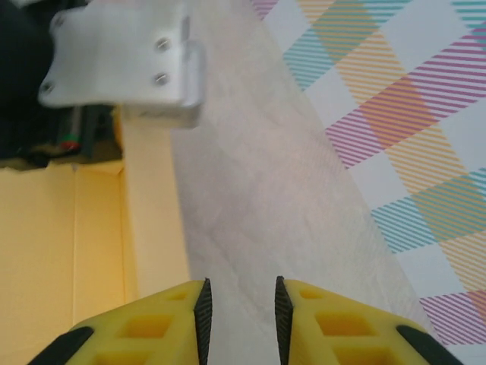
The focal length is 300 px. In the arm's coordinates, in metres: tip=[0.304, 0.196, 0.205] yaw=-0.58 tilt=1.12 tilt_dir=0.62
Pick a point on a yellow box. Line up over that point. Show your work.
Yellow box: pixel (68, 243)
Going straight down, the gripper lands at: (92, 334)
Error right in the picture ≈ -0.034 m
Error up in the picture ≈ 0.064 m
Picture right, in the arm's axes = (cos(yaw), sin(yaw)) = (cos(-0.58), sin(-0.58)) = (0.836, -0.548)
Picture up, in the arm's axes = (-sin(yaw), cos(yaw)) = (0.548, 0.836)
Move = error right × picture right + error up × picture up = -0.034 × (0.836, -0.548) + 0.064 × (0.548, 0.836) = (0.007, 0.072) m
New position = tip + move = (0.304, 0.196) + (0.007, 0.072) = (0.311, 0.268) m
Distance to move = √(0.007² + 0.072²) = 0.072 m
Lined up already (within 0.02 m)? 0.072 ≥ 0.02, so no
